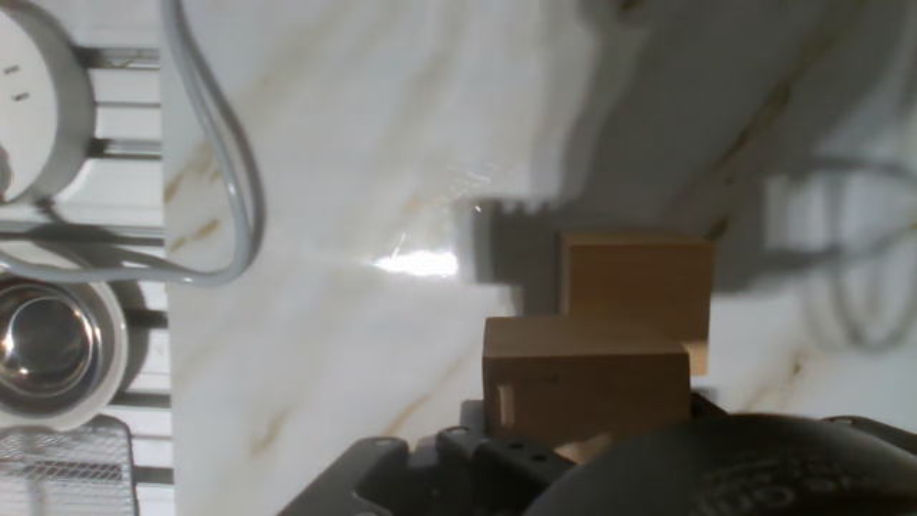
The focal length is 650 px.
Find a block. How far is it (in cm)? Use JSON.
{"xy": [588, 374], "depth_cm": 16.0}
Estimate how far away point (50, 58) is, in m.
0.306
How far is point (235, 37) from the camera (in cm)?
32.3
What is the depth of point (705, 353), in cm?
27.9
